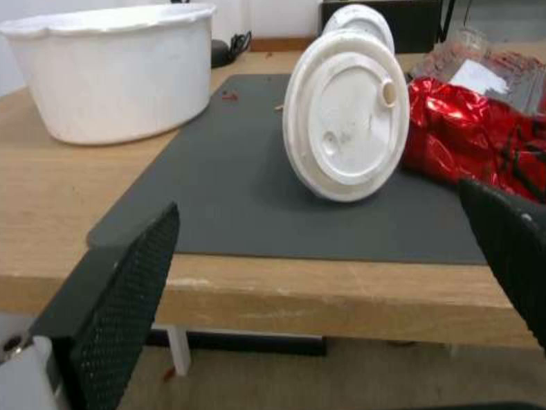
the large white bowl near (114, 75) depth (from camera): 32 cm
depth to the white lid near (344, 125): 22 cm
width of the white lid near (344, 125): 9 cm
